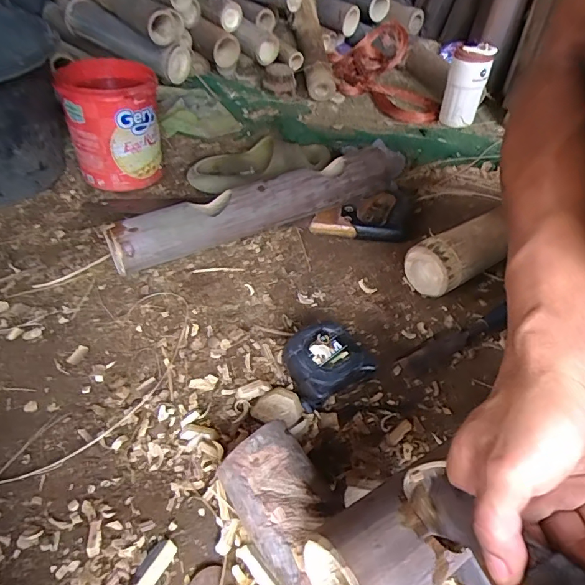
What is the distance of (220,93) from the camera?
3.096 ft

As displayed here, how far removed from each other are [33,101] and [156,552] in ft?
1.871

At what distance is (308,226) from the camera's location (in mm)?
650

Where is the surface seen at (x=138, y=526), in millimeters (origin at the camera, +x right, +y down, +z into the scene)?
(-131, 200, 362)

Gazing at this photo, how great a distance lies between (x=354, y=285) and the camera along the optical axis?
1.925 ft

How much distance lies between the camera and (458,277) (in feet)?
1.783

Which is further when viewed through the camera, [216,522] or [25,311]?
[25,311]

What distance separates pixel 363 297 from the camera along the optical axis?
57.4 centimetres

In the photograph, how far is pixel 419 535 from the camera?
0.273 m

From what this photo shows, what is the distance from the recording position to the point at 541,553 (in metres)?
0.201

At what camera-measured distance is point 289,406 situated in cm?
44.1

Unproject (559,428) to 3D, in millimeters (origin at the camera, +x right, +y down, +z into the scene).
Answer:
(125, 64, 199)

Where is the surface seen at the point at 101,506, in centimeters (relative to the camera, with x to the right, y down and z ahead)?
(-16.7, 18.7, 37.2)

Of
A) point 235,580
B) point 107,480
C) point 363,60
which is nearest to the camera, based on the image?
point 235,580

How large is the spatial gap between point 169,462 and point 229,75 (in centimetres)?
91.4

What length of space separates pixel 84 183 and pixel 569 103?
0.651 m

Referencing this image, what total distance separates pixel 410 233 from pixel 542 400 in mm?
475

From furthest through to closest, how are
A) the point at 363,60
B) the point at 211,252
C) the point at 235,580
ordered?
the point at 363,60
the point at 211,252
the point at 235,580

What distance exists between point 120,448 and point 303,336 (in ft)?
0.694

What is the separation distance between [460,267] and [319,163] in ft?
1.053

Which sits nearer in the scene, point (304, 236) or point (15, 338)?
point (15, 338)

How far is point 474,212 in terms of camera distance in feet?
2.484

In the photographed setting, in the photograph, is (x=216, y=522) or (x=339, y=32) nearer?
(x=216, y=522)
